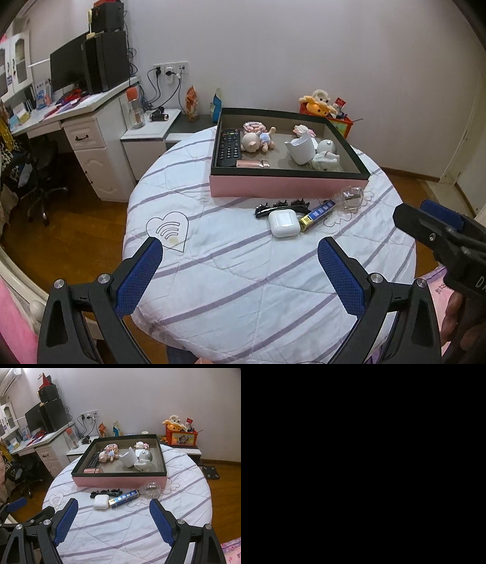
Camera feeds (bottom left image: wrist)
Determine the additional camera distance of the orange toy box located at <182, 435> over the pink box located at <120, 480>. In centimeters, please. Roughly is fine.

About 63 cm.

Less than 220 cm from the camera: is that where the low cabinet located at <182, 447> is? Answer yes or no.

Yes.

Which of the white earbud case located at <100, 502> or the spot at <24, 450> is the shorter distance from the camera?

The white earbud case located at <100, 502>.

